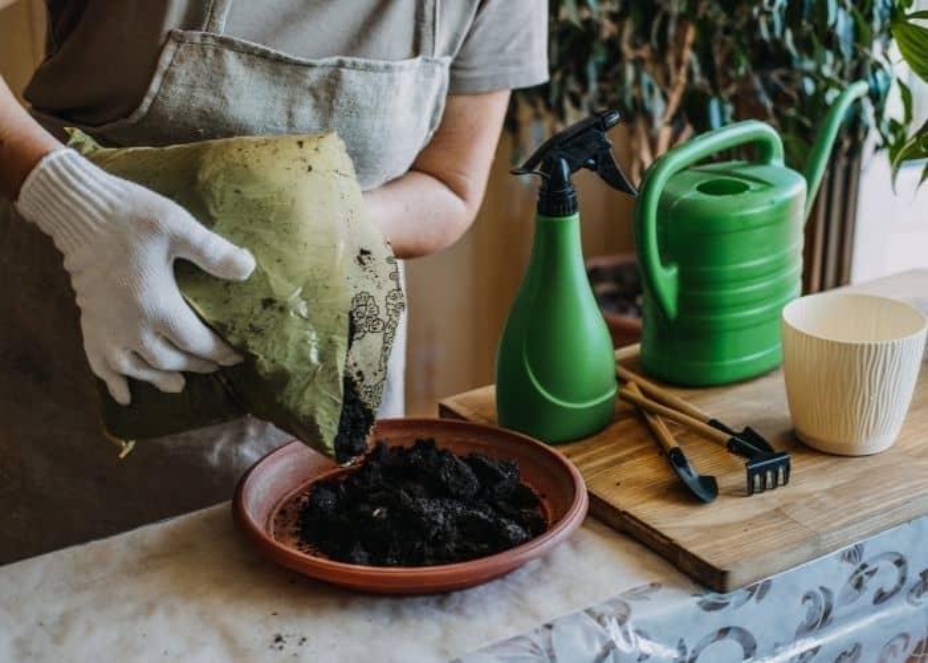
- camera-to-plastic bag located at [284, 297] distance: 1.41 m
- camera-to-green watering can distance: 1.76 m
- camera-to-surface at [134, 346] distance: 1.42 m
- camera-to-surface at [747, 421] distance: 1.73 m
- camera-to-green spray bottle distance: 1.66 m
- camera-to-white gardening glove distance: 1.40 m
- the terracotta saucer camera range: 1.66 m
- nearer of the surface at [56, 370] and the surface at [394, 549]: the surface at [394, 549]
